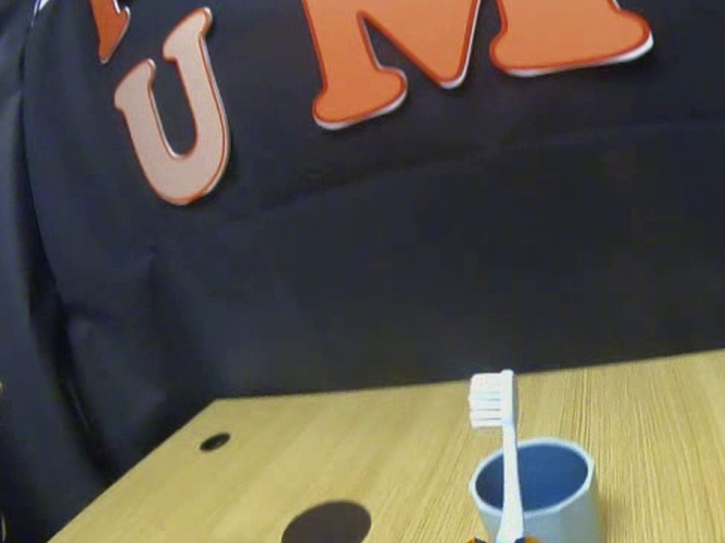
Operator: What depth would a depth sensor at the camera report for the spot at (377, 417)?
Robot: 61.4 centimetres
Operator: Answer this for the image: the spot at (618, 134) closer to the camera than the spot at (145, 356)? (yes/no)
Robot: Yes
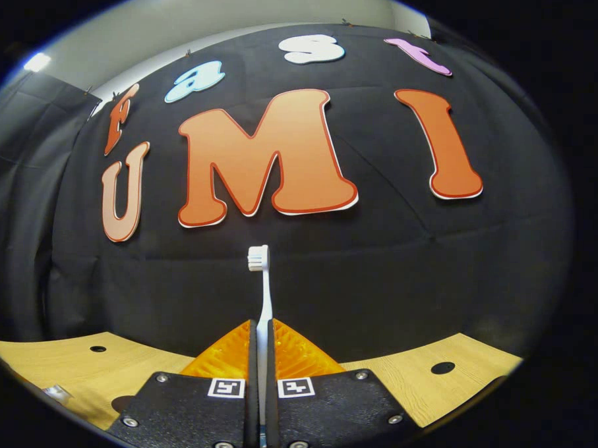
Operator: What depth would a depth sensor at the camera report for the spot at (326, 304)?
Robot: 37.7 centimetres
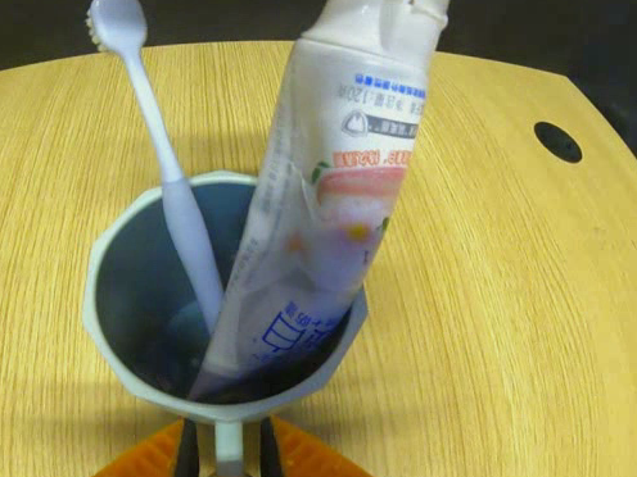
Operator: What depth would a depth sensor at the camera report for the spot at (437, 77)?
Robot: 36.5 centimetres
